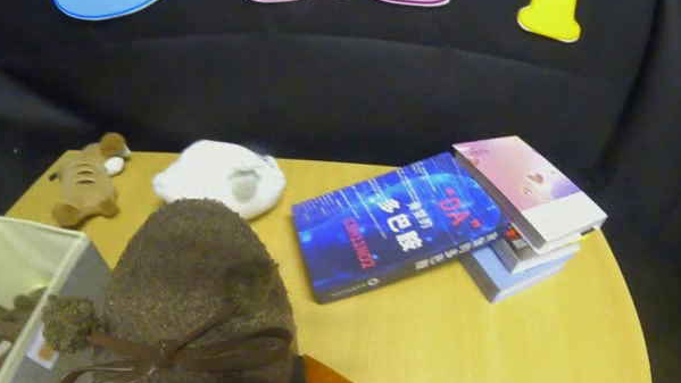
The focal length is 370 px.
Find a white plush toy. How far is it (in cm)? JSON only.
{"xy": [218, 171], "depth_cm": 51.2}
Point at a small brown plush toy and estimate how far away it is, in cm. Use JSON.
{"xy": [88, 191], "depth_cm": 58.8}
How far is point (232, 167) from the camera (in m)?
0.51
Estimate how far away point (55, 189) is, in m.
0.69
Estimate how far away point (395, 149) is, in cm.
77.0
